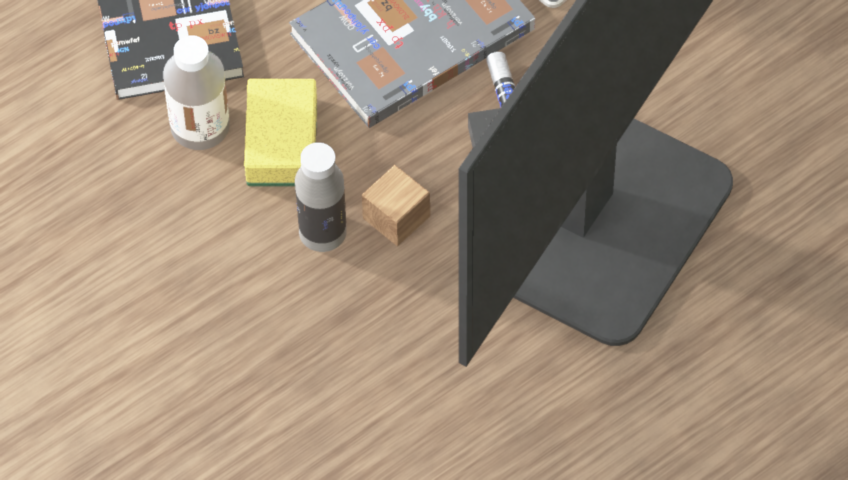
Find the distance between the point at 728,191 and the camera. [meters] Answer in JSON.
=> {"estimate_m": 3.09}
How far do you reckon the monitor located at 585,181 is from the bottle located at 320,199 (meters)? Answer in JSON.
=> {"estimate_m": 0.24}
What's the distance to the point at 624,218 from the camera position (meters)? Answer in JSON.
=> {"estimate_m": 3.08}
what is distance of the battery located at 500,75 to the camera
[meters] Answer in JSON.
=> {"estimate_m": 3.15}
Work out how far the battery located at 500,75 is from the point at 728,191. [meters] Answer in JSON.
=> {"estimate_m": 0.24}
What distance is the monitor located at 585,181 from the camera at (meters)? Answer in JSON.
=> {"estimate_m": 2.94}
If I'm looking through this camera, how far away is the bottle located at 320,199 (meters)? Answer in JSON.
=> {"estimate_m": 3.00}
